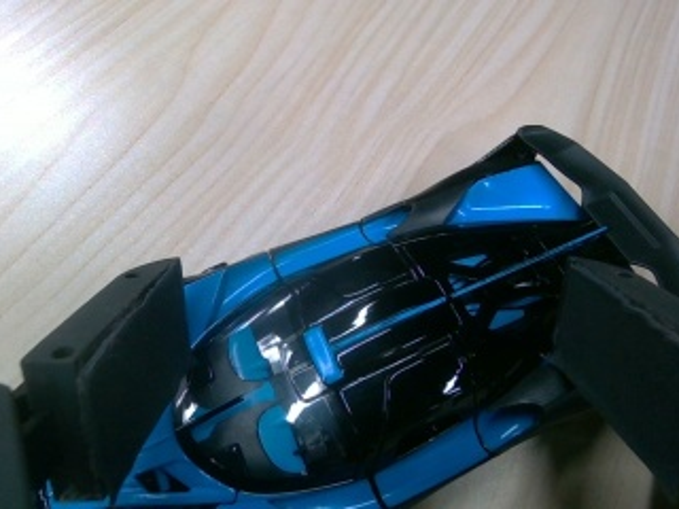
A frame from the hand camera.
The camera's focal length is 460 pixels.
Query: Depth estimate for the surface at column 83, row 274, please. Round it.
Result: Around 13 cm.
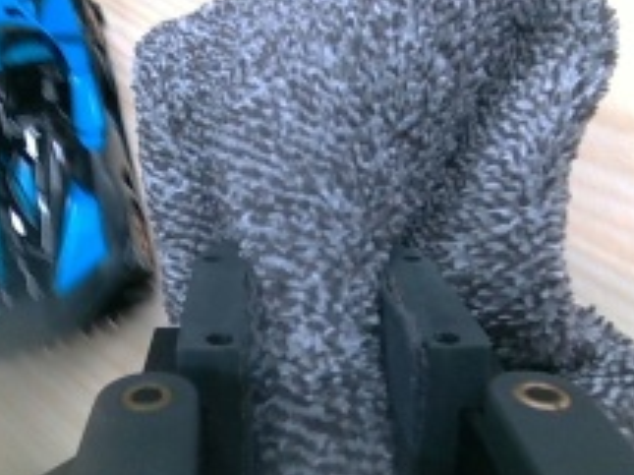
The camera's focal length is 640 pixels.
Query: Depth estimate for the surface at column 219, row 113, please. Round it.
Result: Around 9 cm.
